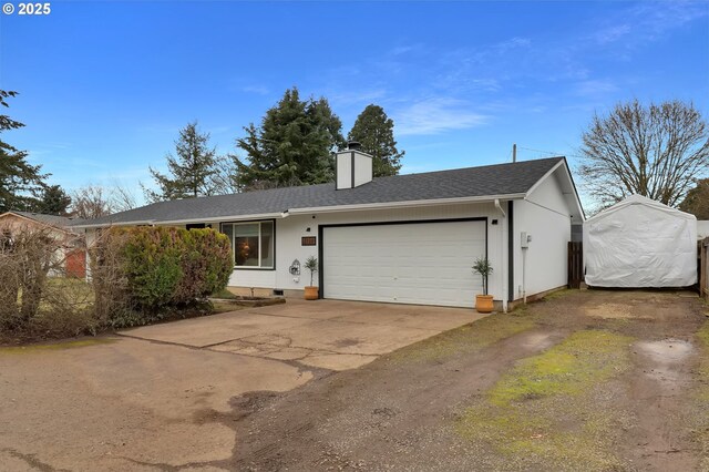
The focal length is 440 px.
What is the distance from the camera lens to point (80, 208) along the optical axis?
38.7 metres

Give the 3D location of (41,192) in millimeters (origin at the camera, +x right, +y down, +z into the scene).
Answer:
(-24318, -3400, 34500)

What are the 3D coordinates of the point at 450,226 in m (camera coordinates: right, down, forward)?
(2.24, -0.22, 10.38)

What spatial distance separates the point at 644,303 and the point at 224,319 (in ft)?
32.1

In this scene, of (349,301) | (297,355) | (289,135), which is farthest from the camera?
(289,135)

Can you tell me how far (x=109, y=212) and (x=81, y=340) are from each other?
33.8 meters

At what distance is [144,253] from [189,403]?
5.05 m

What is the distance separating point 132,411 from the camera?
12.9 ft

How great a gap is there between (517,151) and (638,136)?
6.17 meters

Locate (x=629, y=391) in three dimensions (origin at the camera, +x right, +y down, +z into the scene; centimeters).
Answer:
(262, 148, 423)

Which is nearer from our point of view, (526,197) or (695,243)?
(526,197)

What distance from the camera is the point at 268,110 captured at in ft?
97.8

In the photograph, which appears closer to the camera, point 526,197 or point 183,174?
point 526,197

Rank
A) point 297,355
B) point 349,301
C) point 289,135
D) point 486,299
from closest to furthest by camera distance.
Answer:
point 297,355 → point 486,299 → point 349,301 → point 289,135

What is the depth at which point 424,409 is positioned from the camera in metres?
3.88

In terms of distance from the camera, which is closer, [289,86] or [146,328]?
[146,328]

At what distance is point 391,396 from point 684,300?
33.4ft

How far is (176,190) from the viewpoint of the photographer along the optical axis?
104ft

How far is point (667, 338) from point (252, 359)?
6.14 metres

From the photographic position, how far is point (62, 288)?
7.13 meters

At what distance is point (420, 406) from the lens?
3.96 meters

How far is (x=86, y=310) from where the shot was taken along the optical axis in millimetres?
7520

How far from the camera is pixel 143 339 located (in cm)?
722
